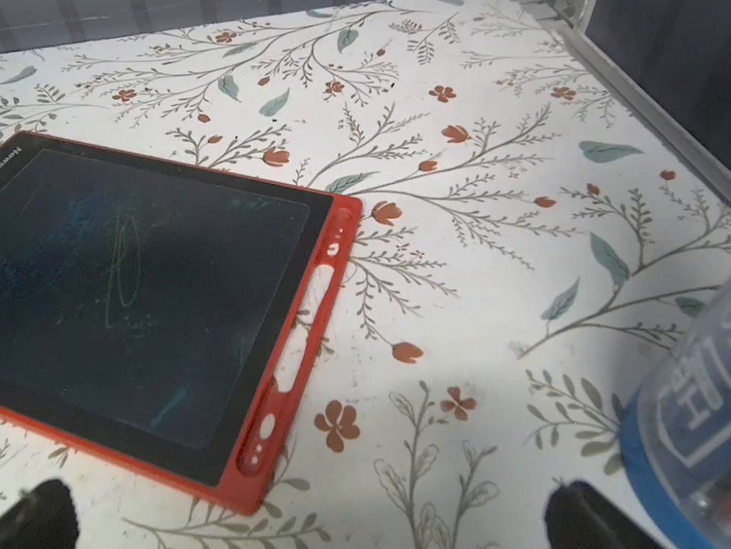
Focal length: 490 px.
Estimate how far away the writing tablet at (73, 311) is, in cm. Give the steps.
Real size ≈ 14.4 cm
Endpoints: (28, 425), (136, 155)
Apparent size = √((136 − 28)² + (425 − 155)²) = 291 px
Distance = focal length × real size / apparent size = 490 × 14.4 / 291 = 24.2 cm
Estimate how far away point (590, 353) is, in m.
0.194
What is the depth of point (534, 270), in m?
0.221
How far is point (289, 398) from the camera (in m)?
0.185
